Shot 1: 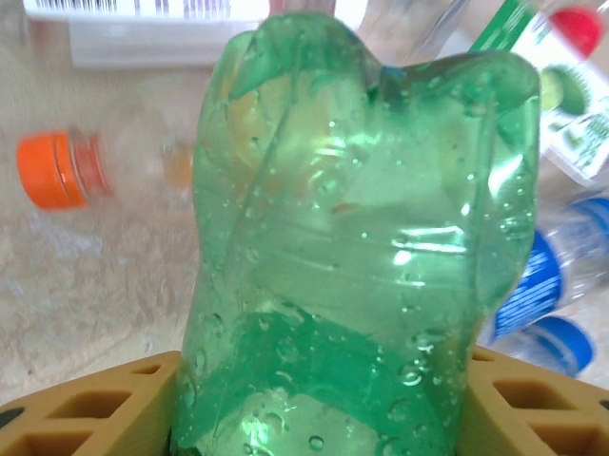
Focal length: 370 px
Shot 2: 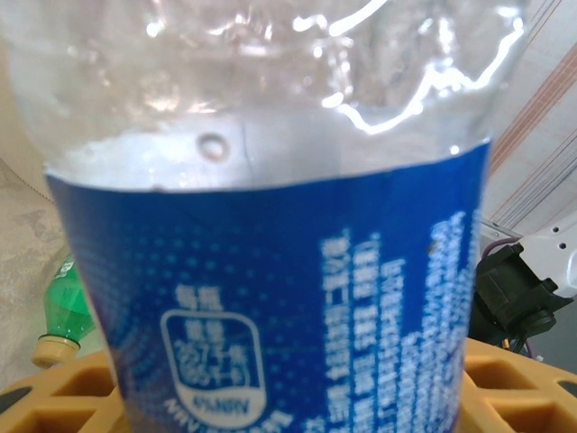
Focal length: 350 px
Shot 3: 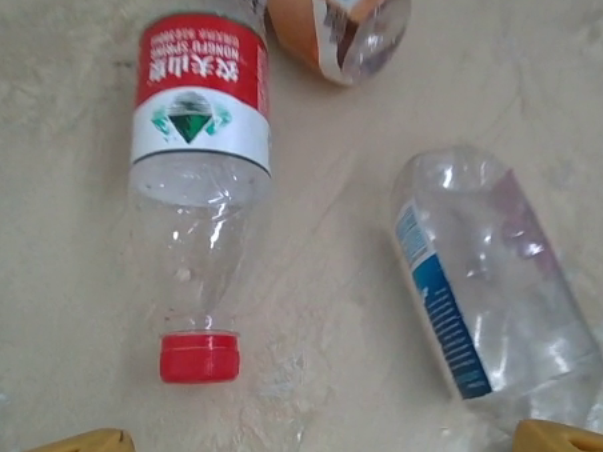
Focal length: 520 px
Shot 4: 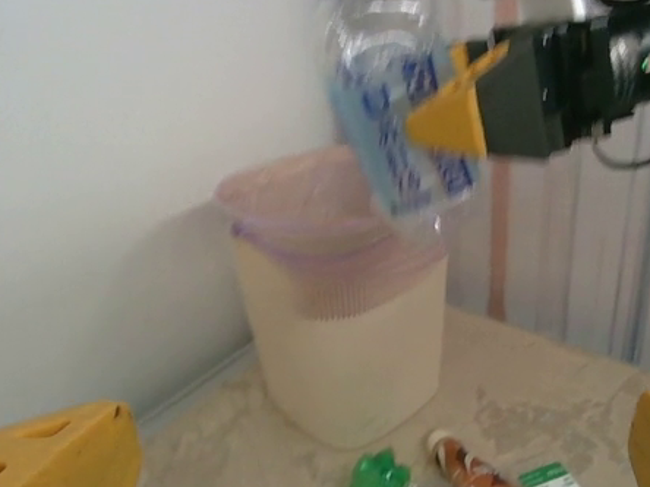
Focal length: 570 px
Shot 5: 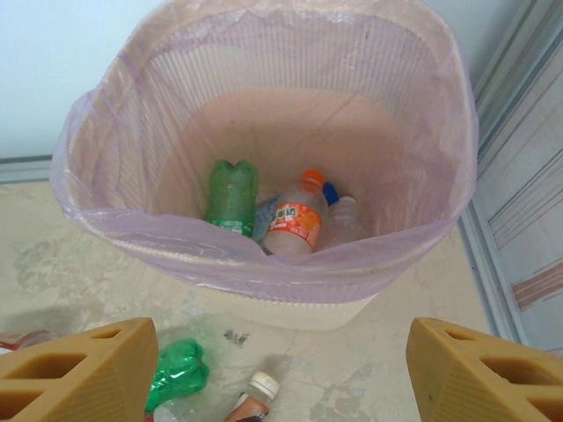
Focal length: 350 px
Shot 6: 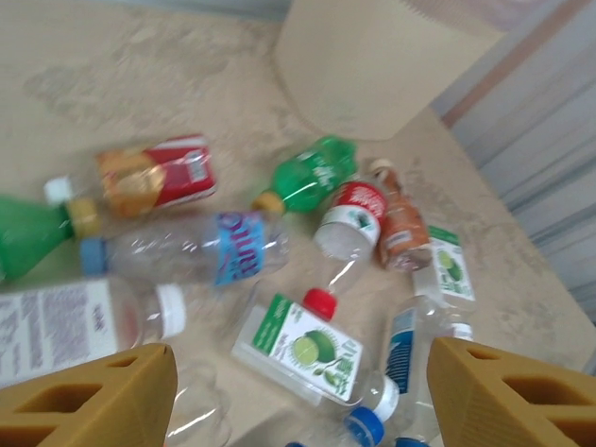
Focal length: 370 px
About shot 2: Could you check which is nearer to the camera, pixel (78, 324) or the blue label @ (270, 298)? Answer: blue label @ (270, 298)
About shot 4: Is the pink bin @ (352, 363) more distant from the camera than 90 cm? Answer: No
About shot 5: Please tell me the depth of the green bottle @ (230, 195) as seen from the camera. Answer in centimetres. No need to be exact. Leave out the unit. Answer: 40
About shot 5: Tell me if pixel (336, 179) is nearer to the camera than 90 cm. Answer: Yes
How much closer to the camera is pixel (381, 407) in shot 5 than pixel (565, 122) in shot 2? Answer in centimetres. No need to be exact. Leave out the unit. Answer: 17
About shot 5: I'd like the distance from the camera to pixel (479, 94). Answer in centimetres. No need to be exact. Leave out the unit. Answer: 49
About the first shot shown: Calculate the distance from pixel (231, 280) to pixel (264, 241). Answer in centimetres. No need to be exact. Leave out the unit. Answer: 1
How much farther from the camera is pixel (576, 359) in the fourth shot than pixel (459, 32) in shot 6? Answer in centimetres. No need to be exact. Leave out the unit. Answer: 40
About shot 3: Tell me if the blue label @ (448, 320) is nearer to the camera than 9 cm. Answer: No
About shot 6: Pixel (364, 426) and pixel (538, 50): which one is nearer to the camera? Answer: pixel (364, 426)
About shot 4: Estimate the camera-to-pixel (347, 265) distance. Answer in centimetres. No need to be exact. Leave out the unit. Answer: 57
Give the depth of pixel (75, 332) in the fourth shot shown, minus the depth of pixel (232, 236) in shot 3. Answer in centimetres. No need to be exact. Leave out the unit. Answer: 55
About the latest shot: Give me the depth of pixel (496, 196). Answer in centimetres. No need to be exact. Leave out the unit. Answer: 67
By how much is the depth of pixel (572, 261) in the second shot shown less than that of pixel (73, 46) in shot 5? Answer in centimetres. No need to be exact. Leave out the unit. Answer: 15
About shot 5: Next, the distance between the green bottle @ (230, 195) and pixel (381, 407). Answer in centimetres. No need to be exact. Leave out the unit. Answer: 30
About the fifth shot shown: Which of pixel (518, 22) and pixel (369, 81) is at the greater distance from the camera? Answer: pixel (518, 22)
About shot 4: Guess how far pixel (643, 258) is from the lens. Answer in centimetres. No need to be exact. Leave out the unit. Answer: 77
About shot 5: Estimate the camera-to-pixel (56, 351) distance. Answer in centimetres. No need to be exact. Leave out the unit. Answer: 7
